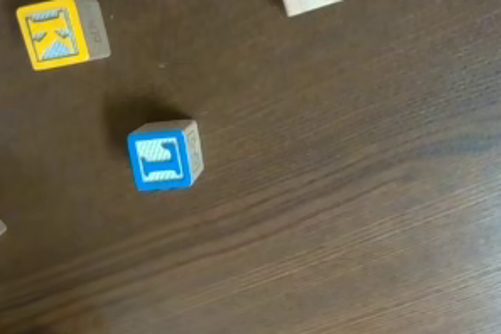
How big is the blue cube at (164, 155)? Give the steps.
Actual span ≈ 3.7 cm
Opposite edges: (131, 159), (201, 152)
Span in pixels = √((201 - 131)² + (159 - 152)²) = 70 px
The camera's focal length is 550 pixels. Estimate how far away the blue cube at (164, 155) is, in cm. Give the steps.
Depth = focal length × actual span / span in pixels = 550 × 3.7 / 70 = 29.1 cm
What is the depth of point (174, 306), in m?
0.343
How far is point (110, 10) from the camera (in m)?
0.290
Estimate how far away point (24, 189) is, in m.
0.325
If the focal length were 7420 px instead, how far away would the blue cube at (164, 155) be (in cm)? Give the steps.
Depth = focal length × actual span / span in pixels = 7420 × 3.7 / 70 = 392.2 cm
